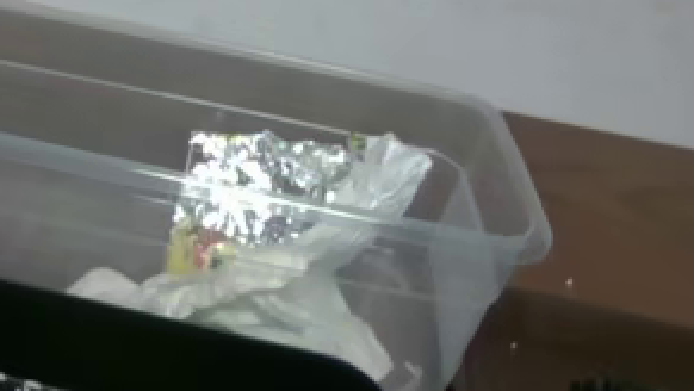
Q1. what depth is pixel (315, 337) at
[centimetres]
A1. 32.2 cm

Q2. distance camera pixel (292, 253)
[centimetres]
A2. 29.3 cm

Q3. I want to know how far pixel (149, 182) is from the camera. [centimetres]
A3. 27.1 cm

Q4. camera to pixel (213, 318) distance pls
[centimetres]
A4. 31.5 cm

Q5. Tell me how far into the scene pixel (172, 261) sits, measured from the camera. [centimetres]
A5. 29.7 cm

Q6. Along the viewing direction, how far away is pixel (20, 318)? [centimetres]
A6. 28.5 cm

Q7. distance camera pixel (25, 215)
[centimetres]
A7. 28.4 cm

